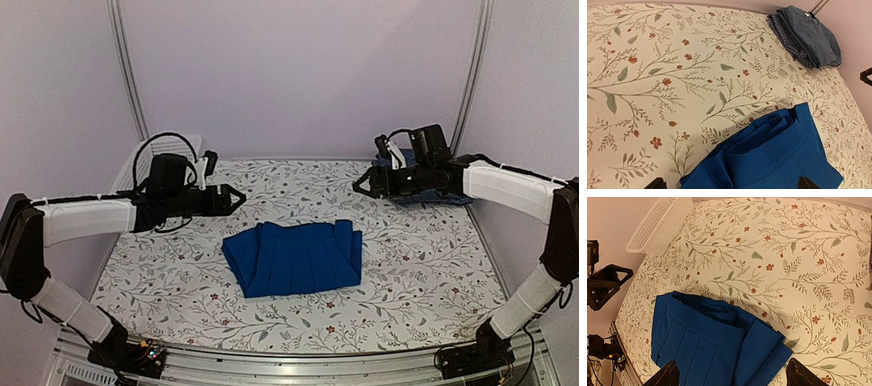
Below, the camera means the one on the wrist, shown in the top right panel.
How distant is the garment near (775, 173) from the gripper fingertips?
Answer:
0.165 metres
